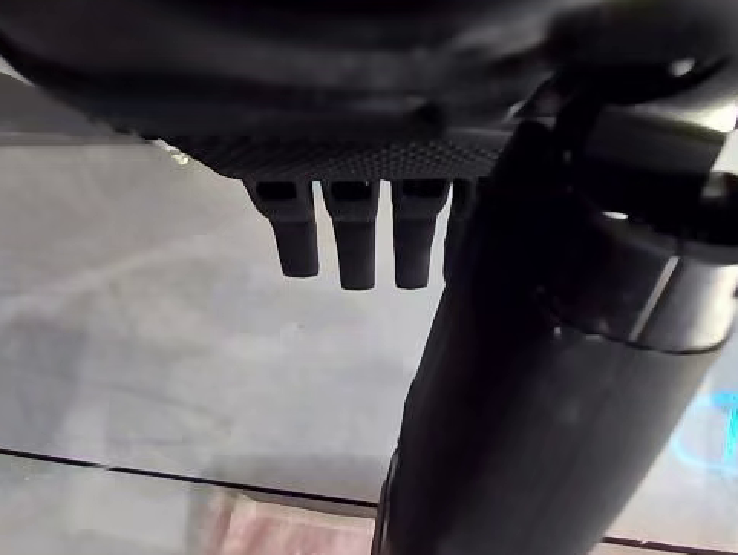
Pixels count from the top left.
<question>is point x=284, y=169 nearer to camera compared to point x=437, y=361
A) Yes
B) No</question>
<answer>B</answer>
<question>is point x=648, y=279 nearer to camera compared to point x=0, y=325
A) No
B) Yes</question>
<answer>B</answer>
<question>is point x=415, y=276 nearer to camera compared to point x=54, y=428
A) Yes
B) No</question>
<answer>A</answer>
